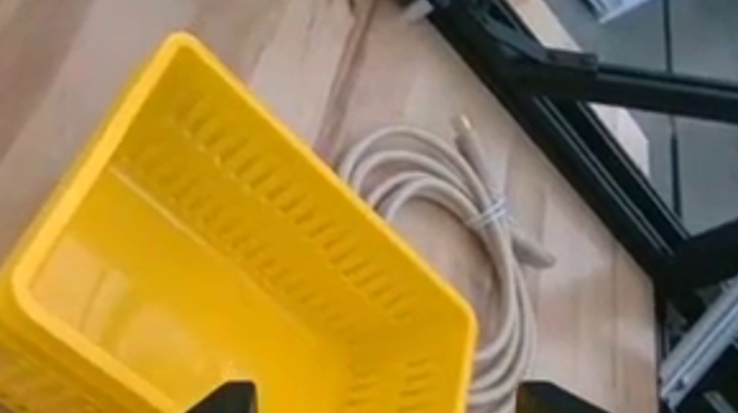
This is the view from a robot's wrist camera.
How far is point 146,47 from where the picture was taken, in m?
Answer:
approx. 0.346 m
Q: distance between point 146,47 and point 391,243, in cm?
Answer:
approx. 13.8 cm
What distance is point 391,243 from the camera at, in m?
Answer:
approx. 0.294 m
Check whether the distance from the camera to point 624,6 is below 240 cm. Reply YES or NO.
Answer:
NO
